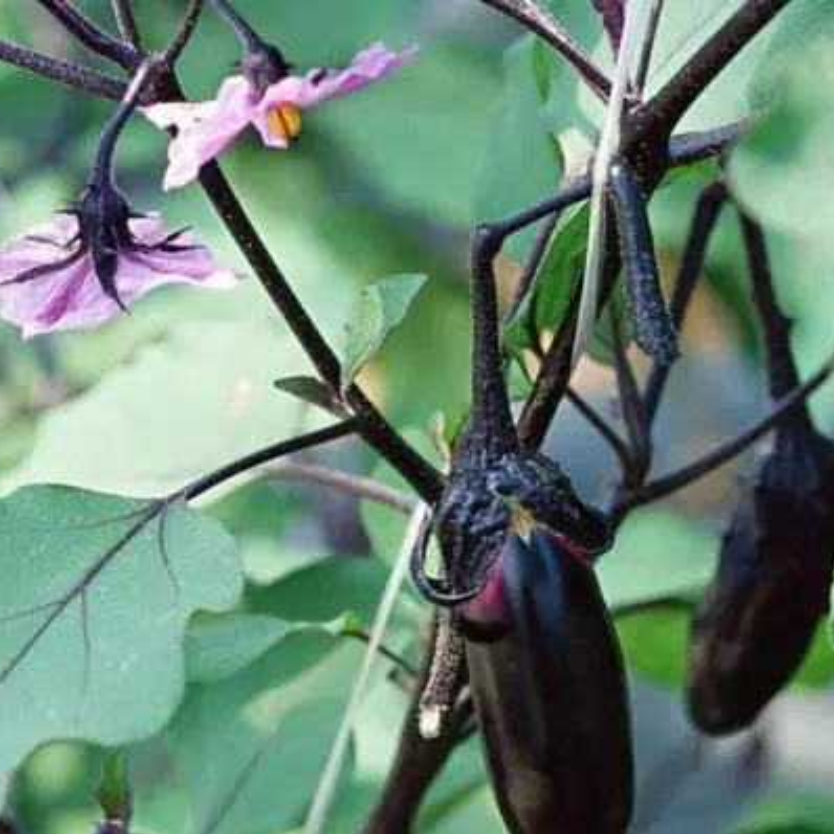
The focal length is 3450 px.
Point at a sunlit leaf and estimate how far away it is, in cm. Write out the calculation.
Location: (378, 319)
Endpoints: (344, 384), (407, 275)
Size in the image = √((407 - 344)² + (384 - 275)²) = 126 px
Actual size ≈ 2.3 cm
Distance from the camera = focal length × actual size / size in the image = 3450 × 2.3 / 126 = 63.0 cm
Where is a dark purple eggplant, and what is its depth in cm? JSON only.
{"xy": [554, 717], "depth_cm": 61.9}
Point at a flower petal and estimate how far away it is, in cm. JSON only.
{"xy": [80, 275], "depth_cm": 65.0}
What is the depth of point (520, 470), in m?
0.617
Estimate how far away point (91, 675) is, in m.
0.620
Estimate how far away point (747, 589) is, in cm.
78.9
